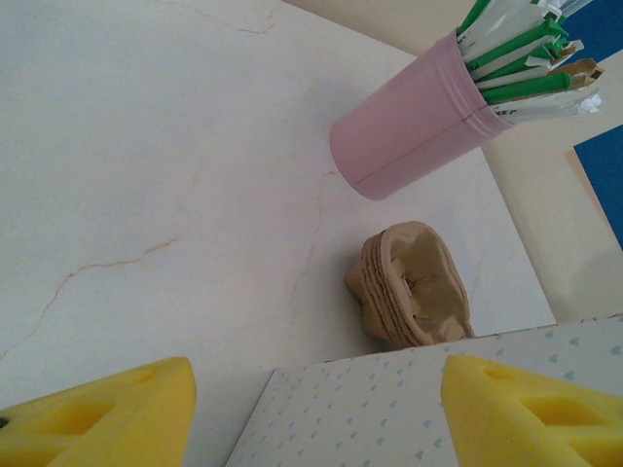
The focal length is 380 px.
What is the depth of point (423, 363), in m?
0.181
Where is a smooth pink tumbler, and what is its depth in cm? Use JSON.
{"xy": [429, 116], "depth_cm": 33.3}
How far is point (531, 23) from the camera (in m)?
0.256
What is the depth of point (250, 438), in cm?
22.9
